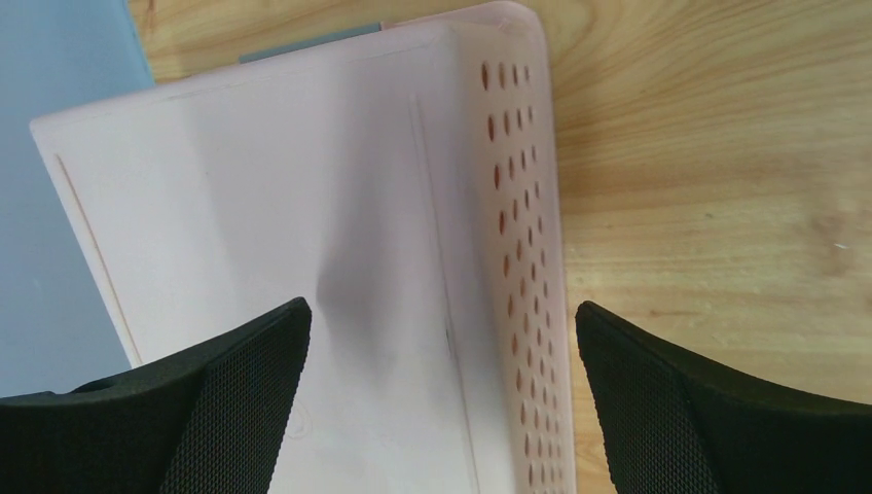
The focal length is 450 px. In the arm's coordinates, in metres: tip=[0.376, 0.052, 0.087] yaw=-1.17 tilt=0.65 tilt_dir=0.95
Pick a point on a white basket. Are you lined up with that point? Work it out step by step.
White basket: at (331, 172)
Spot straight below the gripper: (441, 306)
Offset right in the image ≈ -0.031 m
Offset up in the image ≈ 0.045 m
Image right, in the arm's axes = (cos(yaw), sin(yaw)) = (cos(-1.17), sin(-1.17)) = (0.390, -0.921)
Image up, in the arm's axes = (-sin(yaw), cos(yaw)) = (0.921, 0.390)
Move = offset right × image right + offset up × image up = -0.031 × (0.390, -0.921) + 0.045 × (0.921, 0.390) = (0.029, 0.046) m
Goal = tip + move = (0.376, 0.052) + (0.029, 0.046) = (0.405, 0.098) m
Distance to move = √(0.029² + 0.046²) = 0.054 m
Lined up (within 0.02 m)? 0.054 ≥ 0.02, so no
